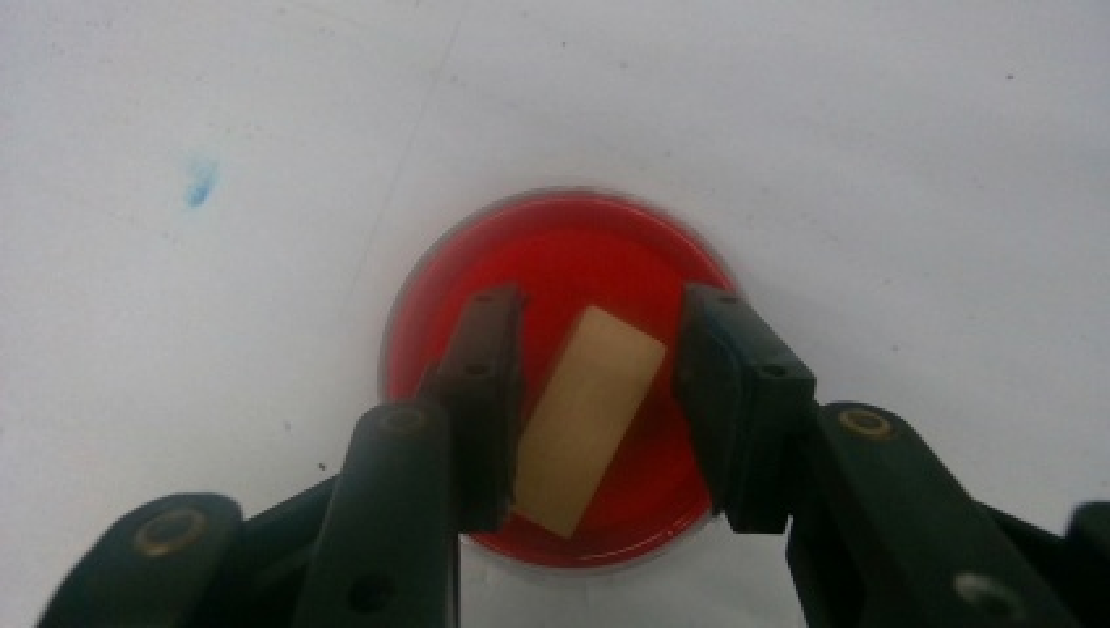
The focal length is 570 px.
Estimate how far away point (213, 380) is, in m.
0.134
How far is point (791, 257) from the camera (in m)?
0.132
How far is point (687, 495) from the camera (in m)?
0.112
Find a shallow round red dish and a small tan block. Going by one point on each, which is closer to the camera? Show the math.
Shallow round red dish: at (579, 244), depth ≈ 12.1 cm
Small tan block: at (611, 359), depth ≈ 9.3 cm
Compare the depths: 9.3 < 12.1
Closer to the camera: small tan block
